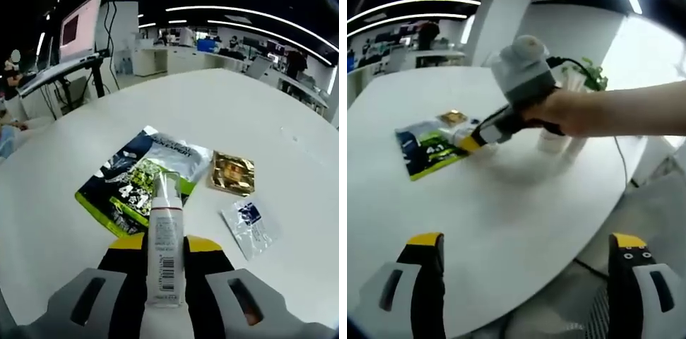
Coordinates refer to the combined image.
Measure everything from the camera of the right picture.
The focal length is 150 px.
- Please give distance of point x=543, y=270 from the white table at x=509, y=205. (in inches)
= 4.2
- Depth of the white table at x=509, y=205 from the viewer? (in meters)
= 0.219
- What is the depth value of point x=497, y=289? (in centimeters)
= 13.0
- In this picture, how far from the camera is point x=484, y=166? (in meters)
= 0.259
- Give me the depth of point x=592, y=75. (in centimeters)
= 77.5
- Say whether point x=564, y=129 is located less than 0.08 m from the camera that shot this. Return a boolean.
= False
